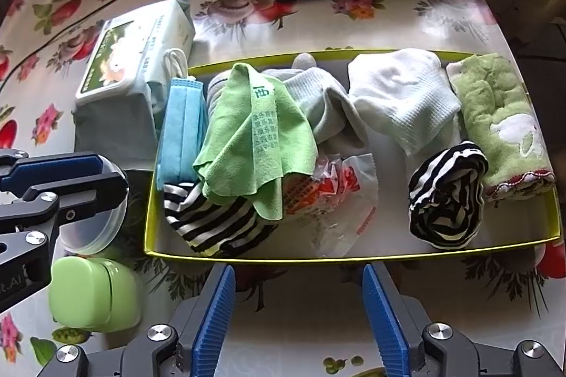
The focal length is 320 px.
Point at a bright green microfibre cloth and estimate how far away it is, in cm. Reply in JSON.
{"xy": [253, 134], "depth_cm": 17.7}
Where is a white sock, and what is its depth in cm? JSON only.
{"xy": [403, 97], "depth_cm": 19.8}
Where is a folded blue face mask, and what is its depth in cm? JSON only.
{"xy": [179, 129], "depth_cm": 21.6}
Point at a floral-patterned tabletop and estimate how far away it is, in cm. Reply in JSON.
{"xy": [445, 29], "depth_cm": 27.6}
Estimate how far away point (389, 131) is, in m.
0.19
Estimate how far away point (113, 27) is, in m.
0.25
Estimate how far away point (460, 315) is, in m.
0.19
